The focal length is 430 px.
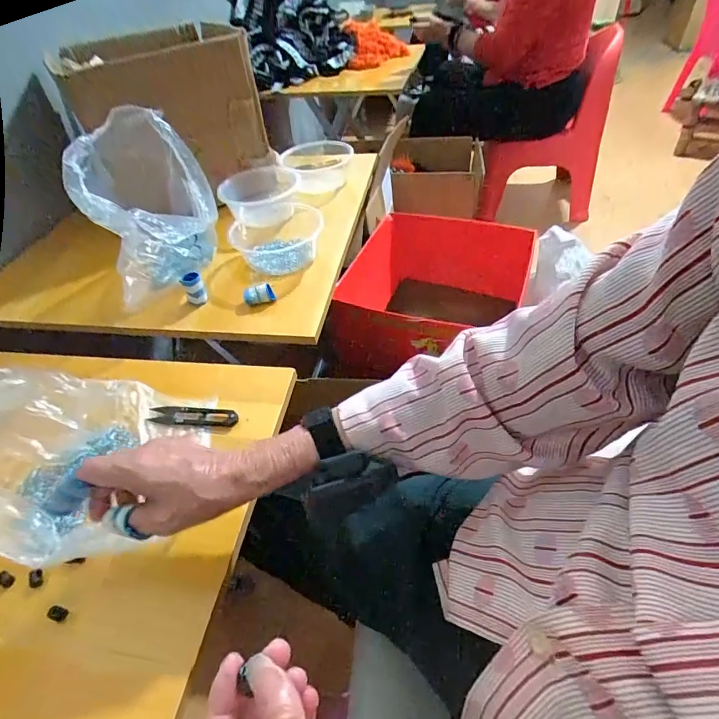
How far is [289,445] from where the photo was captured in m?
0.323

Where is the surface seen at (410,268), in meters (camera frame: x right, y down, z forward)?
(0.133, -0.239, 1.121)

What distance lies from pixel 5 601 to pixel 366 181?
85.3 centimetres

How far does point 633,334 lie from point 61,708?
44.7 cm

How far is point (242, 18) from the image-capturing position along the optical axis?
1.353 metres

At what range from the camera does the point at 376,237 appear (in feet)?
3.363

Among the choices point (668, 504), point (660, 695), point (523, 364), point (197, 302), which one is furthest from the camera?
point (197, 302)

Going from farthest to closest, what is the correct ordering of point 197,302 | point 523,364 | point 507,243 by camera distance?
point 507,243, point 197,302, point 523,364

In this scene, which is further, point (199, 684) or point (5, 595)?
point (5, 595)

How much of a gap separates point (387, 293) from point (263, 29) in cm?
100.8

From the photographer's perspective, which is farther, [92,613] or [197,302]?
[197,302]

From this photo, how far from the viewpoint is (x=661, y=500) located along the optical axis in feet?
0.723

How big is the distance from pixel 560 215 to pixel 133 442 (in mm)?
1795

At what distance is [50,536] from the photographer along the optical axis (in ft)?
1.224

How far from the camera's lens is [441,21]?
4.175ft

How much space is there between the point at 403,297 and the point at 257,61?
0.852 meters

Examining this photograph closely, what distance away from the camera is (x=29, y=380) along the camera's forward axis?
1.483 ft

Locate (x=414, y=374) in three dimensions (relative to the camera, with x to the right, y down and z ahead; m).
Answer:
(0.043, 0.012, 0.336)

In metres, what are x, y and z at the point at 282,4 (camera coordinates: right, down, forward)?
(-0.232, -1.071, 1.295)

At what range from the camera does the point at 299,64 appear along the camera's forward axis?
1318 millimetres

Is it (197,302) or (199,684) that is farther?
(197,302)

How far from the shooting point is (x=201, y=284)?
59.8 cm

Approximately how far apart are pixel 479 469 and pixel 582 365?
12.4 centimetres
